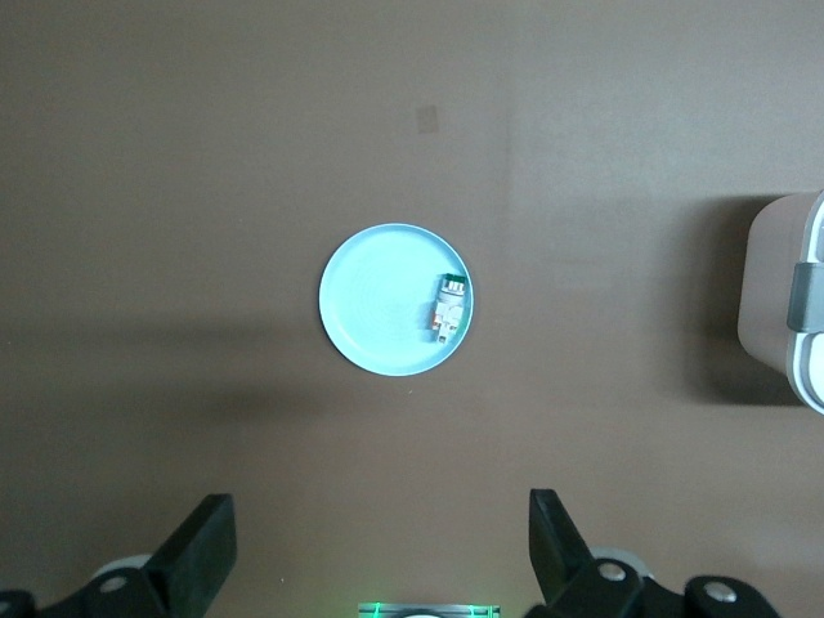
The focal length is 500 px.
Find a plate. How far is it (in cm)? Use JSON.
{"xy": [381, 301], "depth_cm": 61.4}
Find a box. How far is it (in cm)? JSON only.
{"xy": [792, 301], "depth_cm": 46.1}
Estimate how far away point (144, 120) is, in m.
0.588
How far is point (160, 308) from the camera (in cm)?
62.7
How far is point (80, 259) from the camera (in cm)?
62.0
